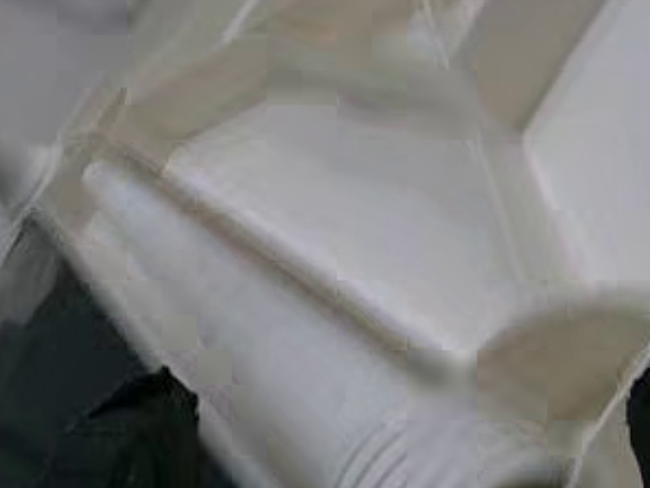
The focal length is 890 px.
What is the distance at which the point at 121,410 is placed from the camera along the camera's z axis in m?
0.091

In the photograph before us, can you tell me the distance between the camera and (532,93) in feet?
0.809

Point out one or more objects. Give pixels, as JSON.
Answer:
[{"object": "loose white plastic leg tube", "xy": [381, 449]}]

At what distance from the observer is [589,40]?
0.248m

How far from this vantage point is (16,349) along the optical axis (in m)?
0.533

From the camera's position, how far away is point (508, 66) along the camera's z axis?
24.5cm

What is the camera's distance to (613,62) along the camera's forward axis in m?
0.236
